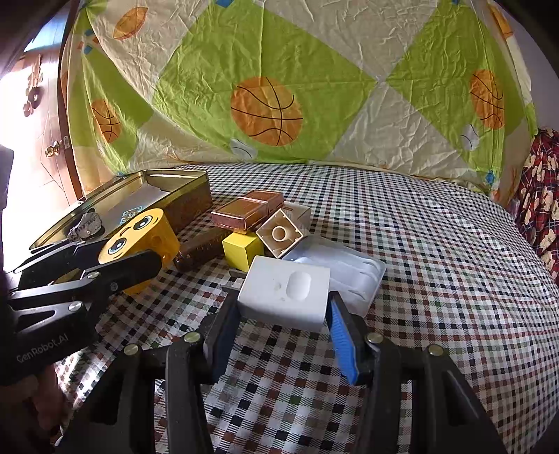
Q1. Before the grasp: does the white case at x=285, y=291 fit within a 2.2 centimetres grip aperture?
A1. No.

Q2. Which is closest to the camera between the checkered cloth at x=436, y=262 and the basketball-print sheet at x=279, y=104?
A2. The checkered cloth is in front.

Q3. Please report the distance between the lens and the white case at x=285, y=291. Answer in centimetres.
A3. Approximately 11.0 centimetres.

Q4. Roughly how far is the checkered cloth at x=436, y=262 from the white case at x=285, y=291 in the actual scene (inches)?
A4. Best guess: 7.5 inches.

